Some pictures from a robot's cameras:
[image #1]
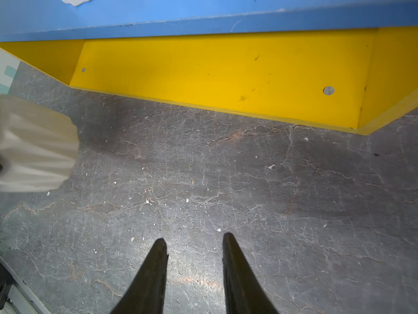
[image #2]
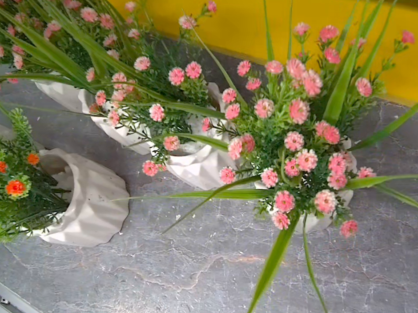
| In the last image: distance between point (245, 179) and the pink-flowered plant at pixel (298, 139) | 42 millimeters. |
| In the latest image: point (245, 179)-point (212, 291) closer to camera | Point (245, 179). |
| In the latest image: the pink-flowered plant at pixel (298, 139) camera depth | 162 millimeters. |
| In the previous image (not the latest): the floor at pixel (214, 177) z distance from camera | 233 millimeters. |
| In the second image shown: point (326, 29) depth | 173 millimeters. |
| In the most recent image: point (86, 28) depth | 240 millimeters. |
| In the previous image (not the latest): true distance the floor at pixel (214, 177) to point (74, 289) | 282 millimeters. |
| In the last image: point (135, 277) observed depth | 342 millimeters. |
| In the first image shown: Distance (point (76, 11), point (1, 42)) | 221 millimeters. |
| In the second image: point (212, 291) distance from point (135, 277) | 94 millimeters. |
